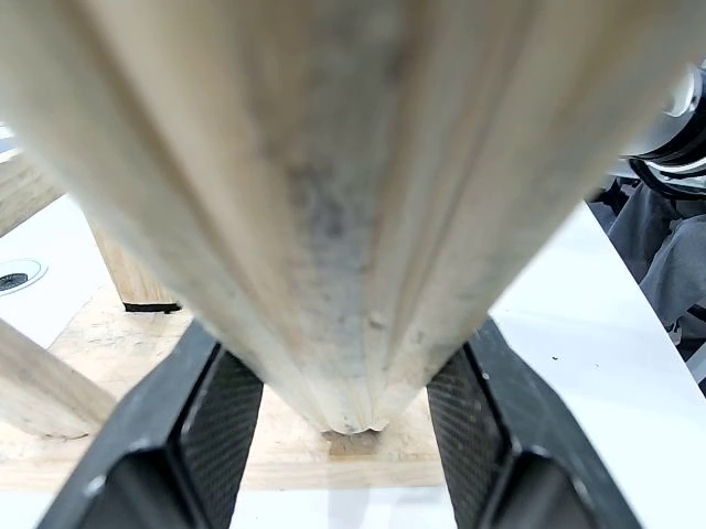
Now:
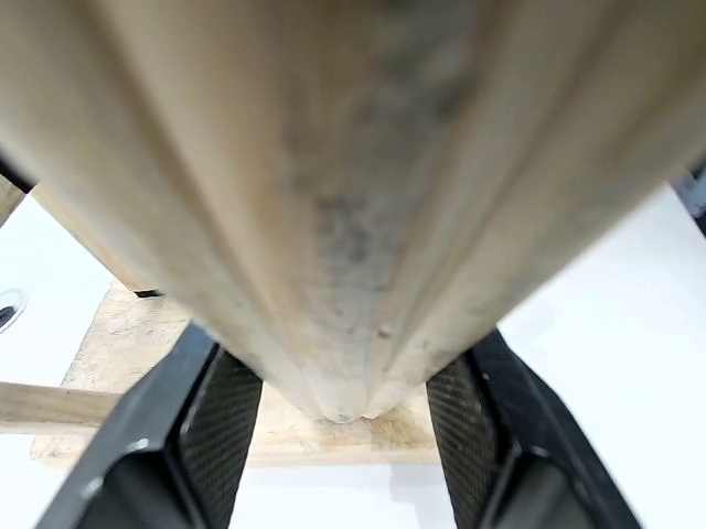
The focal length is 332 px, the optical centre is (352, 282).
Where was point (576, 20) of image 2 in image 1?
out of view
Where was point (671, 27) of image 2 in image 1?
out of view
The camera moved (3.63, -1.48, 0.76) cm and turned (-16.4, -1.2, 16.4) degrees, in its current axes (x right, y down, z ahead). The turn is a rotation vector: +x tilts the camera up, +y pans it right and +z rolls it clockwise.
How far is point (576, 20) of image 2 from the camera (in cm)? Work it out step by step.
Same point in image 1: out of view, so can't triangulate
Estimated depth ≈ 2.9 cm
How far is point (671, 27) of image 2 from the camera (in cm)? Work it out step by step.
Same point in image 1: out of view, so can't triangulate
Estimated depth ≈ 2.9 cm
